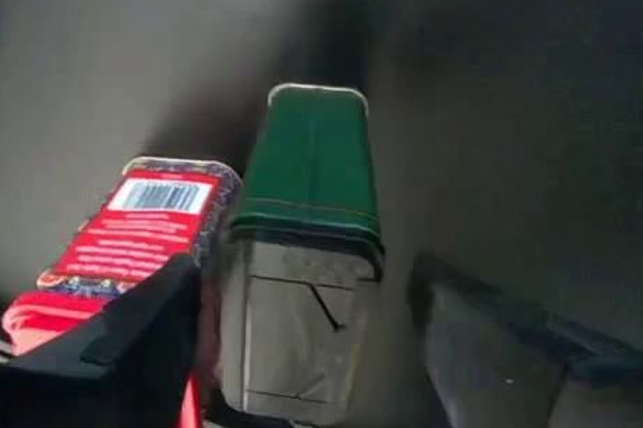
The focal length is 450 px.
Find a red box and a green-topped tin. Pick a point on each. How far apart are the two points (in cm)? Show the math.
Red box: pixel (138, 227), depth ≈ 14.3 cm
Green-topped tin: pixel (307, 250), depth ≈ 8.8 cm
Gap across the image ≈ 4.8 cm
Depth gap = 14.3 - 8.8 = 5.5 cm
Distance = √(gap across the image² + depth gap²) = √(4.8² + 5.5²) = 7.3 cm
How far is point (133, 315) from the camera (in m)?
0.07
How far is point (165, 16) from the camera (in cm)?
15.2
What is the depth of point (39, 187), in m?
0.20
